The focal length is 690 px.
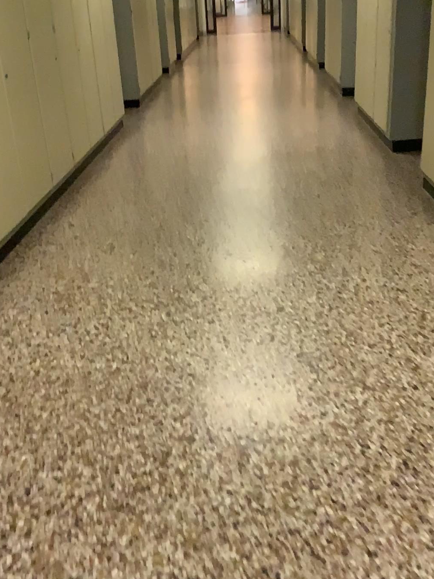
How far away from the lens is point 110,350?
9.42 feet

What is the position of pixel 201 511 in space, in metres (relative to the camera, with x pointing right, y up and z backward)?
(-0.04, -0.64, -1.96)

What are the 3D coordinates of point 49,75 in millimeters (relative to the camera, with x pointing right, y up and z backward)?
(-1172, 1495, -4863)

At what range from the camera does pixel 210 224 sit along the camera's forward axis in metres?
4.30

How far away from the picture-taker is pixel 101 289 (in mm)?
3460

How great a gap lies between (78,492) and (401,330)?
58.9 inches

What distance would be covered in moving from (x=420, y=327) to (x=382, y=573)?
1.37 metres

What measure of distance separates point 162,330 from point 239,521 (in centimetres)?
123

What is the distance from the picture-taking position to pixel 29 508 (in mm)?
2017

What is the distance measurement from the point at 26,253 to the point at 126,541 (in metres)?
2.46

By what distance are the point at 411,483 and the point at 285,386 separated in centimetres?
66

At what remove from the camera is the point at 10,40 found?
4.15 m

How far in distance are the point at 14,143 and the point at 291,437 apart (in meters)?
2.71

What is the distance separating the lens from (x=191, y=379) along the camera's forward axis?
2.63 m

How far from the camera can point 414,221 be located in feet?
13.7

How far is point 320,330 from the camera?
2916 millimetres

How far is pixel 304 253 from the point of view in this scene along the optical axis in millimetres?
3766

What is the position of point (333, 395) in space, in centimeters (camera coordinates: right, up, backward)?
(42, -38, -246)
